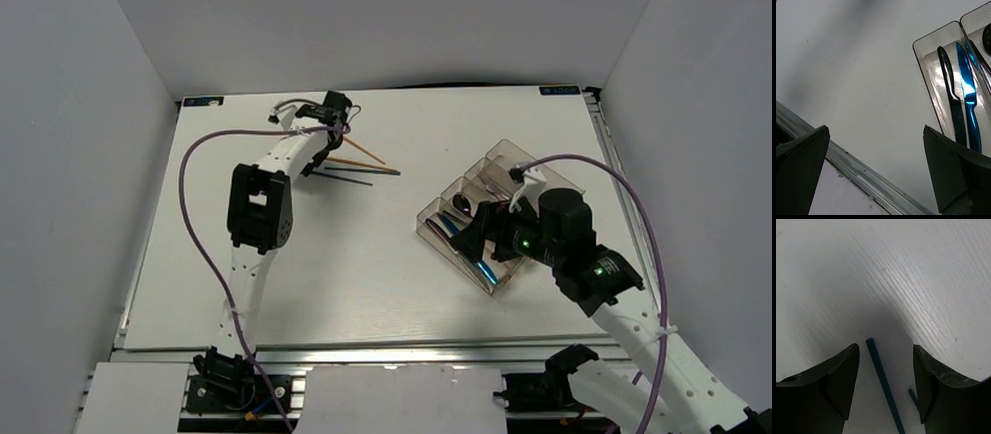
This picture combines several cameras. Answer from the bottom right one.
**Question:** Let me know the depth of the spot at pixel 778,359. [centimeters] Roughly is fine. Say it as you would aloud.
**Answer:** sixteen centimetres

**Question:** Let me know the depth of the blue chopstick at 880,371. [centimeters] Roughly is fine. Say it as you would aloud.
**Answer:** sixteen centimetres

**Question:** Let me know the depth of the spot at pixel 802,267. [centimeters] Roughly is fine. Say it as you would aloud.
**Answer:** sixteen centimetres

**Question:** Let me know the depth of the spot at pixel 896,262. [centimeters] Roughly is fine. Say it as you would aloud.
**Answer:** fifteen centimetres

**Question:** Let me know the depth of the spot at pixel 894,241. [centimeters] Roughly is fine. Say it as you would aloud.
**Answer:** fifteen centimetres

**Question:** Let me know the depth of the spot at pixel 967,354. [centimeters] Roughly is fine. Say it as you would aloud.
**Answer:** sixteen centimetres

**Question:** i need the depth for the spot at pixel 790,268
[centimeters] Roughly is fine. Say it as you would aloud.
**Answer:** sixteen centimetres

